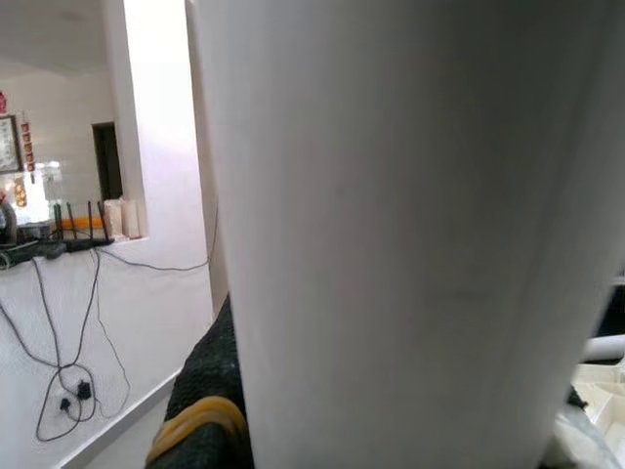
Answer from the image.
- the leg at 391,235 camera range: 5 cm
- pixel 298,21 to pixel 419,436 straight line: 6 cm
- pixel 462,126 depth from viewpoint: 4 cm
- pixel 544,375 distance from viewpoint: 6 cm
- depth to pixel 416,192: 5 cm
- pixel 544,107 depth value: 4 cm
